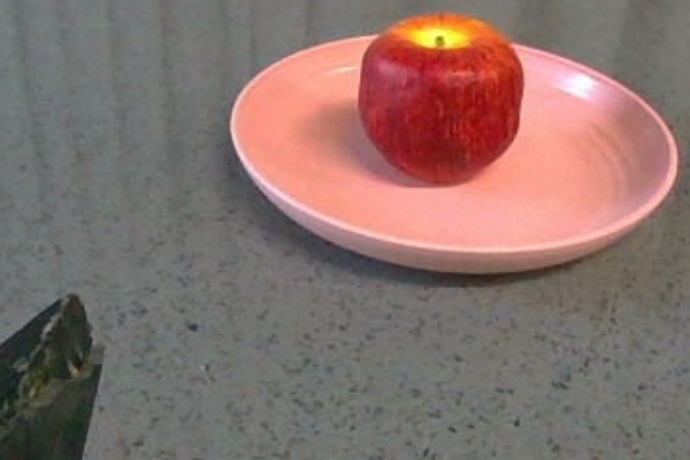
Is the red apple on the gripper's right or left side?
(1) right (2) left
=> (1)
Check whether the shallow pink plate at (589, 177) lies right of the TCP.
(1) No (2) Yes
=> (2)
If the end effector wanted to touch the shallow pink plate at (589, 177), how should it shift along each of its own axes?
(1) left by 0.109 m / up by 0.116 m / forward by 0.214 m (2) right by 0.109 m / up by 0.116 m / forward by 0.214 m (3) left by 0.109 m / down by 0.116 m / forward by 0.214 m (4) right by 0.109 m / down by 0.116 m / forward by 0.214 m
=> (4)
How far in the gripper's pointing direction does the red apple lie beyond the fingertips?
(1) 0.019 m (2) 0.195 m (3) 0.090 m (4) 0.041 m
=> (2)
